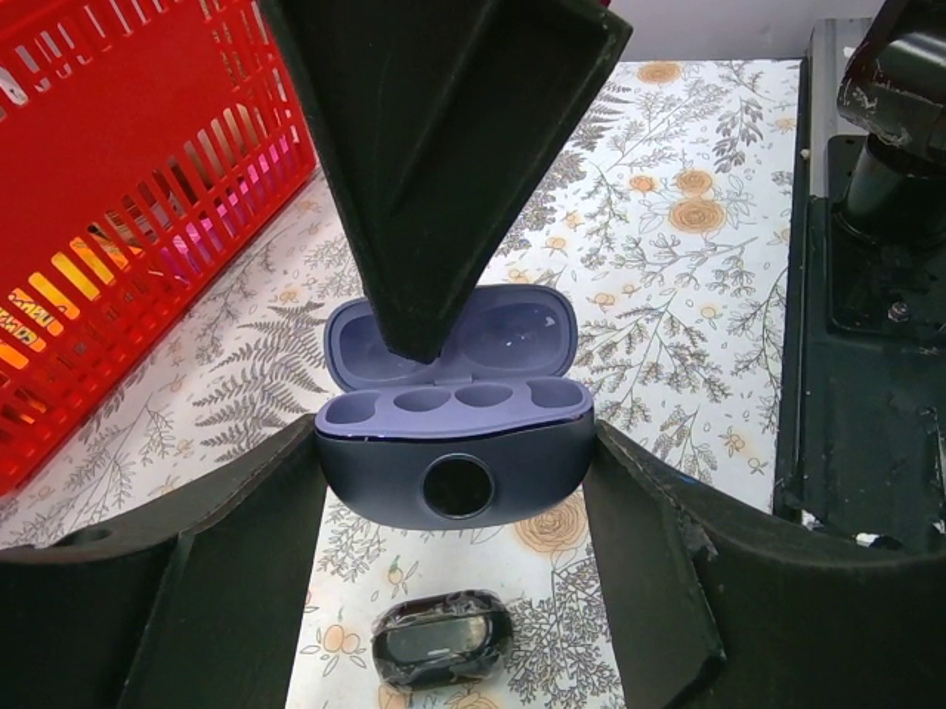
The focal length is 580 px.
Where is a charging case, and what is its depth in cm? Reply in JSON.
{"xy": [475, 436], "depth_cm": 12.0}
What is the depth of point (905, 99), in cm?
29.2
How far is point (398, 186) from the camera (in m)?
0.119
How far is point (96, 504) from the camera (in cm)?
37.6
